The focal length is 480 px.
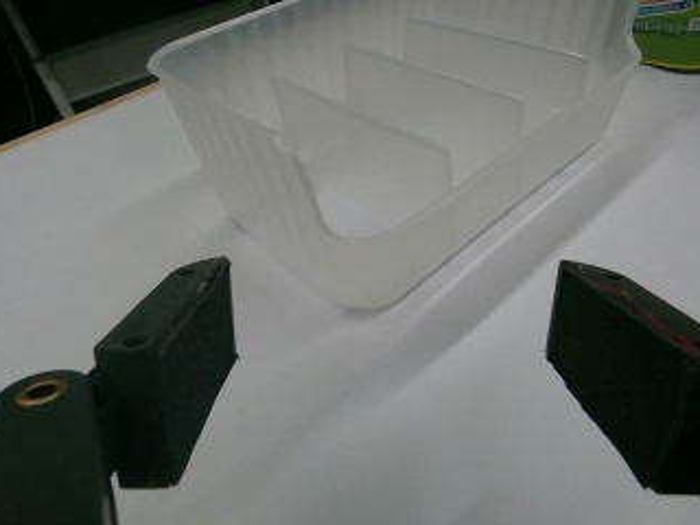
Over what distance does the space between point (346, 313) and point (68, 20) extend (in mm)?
1650

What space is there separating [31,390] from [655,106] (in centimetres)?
38.1

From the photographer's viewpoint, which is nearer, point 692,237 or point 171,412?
point 171,412

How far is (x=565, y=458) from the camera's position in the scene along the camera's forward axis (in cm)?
16.4

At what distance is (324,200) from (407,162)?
0.236 feet

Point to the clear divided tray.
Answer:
[397, 165]

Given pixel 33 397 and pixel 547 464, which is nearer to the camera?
pixel 33 397

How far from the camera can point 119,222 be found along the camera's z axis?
28.2 cm

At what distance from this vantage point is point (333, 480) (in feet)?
0.545

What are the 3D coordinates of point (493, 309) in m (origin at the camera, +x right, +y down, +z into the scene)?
(0.064, 0.021, 0.213)

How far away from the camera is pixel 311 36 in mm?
269

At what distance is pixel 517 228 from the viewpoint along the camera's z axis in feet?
0.811

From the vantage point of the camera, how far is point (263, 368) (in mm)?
201

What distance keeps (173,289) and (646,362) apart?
0.080 meters

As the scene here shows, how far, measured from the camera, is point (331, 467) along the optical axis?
170 mm

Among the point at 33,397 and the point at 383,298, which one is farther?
the point at 383,298

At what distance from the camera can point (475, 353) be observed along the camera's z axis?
19.7cm

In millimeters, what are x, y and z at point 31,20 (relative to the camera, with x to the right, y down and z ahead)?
(-915, -695, 1346)
